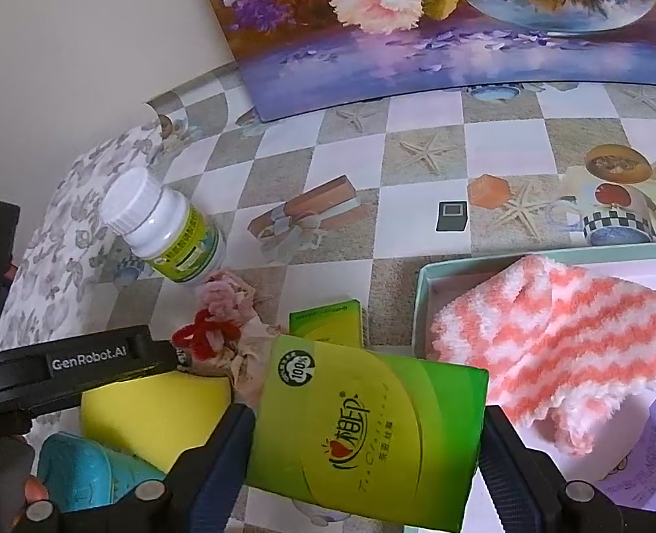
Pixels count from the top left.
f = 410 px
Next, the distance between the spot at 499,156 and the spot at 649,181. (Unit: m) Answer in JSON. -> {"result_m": 0.116}
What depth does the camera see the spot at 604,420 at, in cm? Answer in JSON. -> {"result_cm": 15.6}
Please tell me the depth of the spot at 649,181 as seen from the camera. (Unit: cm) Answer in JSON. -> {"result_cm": 21.6}
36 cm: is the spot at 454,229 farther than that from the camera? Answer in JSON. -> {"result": false}
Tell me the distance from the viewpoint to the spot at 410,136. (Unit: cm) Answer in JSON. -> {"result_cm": 31.9}
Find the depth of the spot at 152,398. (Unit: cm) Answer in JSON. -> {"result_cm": 21.3}
